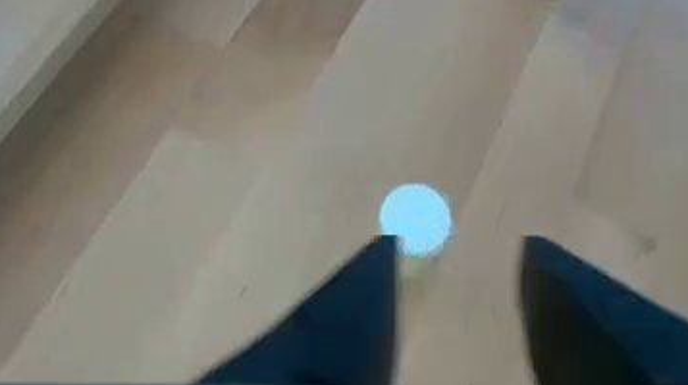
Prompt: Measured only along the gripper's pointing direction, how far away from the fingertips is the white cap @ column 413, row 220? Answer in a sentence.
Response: The forward offset of the white cap @ column 413, row 220 from the gripper's fingertips along the approach axis is 109mm.

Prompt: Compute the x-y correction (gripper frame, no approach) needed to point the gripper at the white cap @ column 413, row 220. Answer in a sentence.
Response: The in-plane displacement from the gripper axis to the white cap @ column 413, row 220 amounts to 7mm to the left and 41mm down.

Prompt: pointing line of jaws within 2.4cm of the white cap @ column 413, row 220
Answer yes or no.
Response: No.

